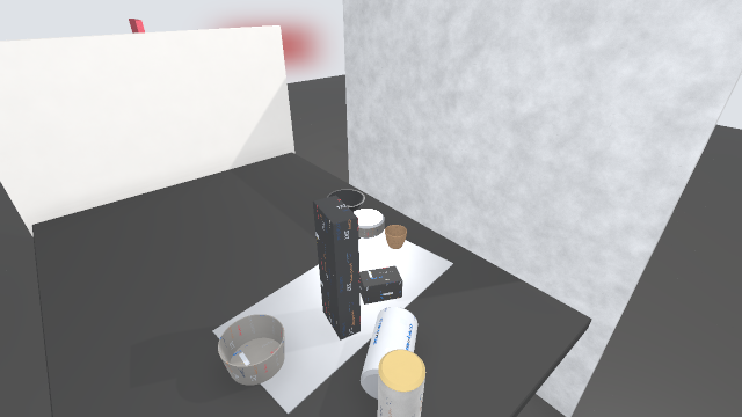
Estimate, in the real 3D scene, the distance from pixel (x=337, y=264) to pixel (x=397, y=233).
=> 332 millimeters
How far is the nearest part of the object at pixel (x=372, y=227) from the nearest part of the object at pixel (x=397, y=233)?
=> 26 millimeters
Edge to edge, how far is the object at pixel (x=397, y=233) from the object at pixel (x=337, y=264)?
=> 187 millimeters
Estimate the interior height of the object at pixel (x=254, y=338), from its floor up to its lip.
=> 47 millimeters
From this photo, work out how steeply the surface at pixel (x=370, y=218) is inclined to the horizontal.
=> 0°
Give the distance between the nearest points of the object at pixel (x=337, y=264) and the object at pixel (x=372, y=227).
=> 207 millimeters
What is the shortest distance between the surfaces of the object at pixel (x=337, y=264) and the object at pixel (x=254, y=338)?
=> 81 millimeters
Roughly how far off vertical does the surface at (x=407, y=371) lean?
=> 90°
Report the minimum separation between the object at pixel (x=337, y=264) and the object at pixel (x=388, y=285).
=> 34 millimeters
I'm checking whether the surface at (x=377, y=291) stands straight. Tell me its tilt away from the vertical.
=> 1°
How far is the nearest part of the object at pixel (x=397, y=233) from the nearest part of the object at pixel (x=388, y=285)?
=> 99 millimeters
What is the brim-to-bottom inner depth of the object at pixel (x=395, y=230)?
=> 33 millimeters
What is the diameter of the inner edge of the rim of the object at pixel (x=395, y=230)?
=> 46 millimeters
